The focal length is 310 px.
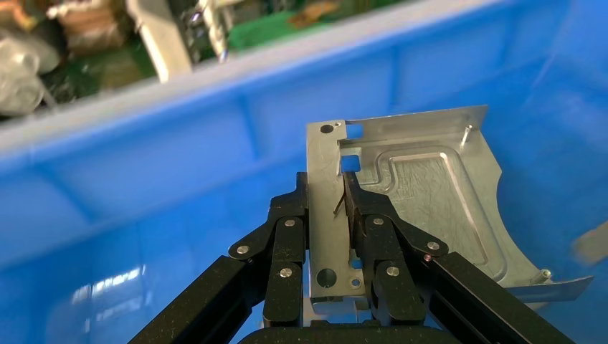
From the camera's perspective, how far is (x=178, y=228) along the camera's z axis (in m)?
0.257

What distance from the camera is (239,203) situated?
0.867 ft

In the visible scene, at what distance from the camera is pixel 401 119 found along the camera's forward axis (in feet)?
0.665

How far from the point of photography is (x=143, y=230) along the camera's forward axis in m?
0.259
